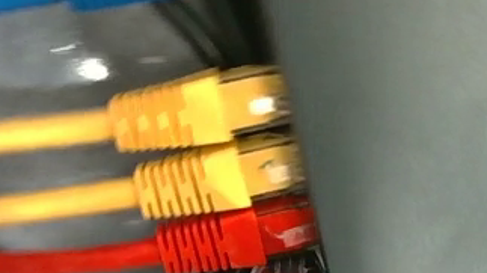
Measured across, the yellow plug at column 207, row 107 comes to 1.4 centimeters.
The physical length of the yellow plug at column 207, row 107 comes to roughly 3.5 centimeters.
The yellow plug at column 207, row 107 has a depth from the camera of 11.5 centimeters.
